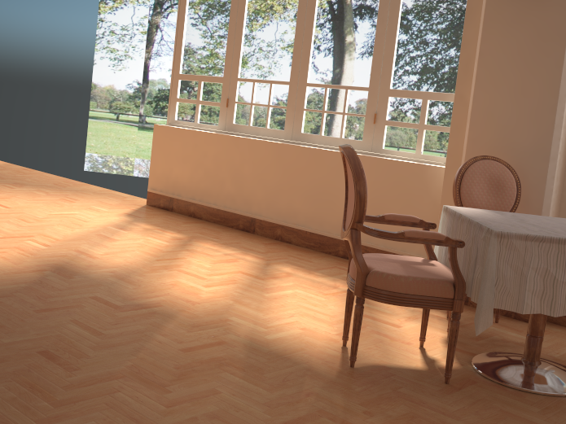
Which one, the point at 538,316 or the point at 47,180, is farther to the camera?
the point at 47,180

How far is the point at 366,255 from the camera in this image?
3.31 meters

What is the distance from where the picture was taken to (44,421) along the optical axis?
2288 millimetres

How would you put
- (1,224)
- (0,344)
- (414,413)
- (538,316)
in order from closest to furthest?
(414,413), (0,344), (538,316), (1,224)

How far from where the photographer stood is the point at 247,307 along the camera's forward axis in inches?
151

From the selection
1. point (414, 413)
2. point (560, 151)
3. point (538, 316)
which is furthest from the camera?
point (560, 151)

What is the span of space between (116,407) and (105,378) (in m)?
0.26

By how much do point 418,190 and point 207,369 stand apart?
2.61 metres

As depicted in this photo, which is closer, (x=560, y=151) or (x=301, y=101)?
(x=560, y=151)

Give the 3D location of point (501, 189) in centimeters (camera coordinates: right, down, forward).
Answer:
(122, -13, 400)

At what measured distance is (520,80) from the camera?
4134mm

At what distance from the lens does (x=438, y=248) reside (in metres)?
3.52

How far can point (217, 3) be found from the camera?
6651 millimetres

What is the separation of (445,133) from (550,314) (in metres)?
2.47

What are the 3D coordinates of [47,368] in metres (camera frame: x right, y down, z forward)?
(-0.86, 0.57, 2.72)

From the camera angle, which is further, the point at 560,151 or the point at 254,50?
the point at 254,50

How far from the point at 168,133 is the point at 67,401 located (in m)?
4.69

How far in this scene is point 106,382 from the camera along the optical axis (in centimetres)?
264

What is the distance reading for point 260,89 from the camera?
630cm

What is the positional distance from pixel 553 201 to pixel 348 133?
1.95 m

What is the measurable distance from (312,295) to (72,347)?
1.63 metres

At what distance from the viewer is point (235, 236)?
5945mm

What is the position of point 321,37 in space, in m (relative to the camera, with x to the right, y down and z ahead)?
(0.31, -1.42, 5.81)
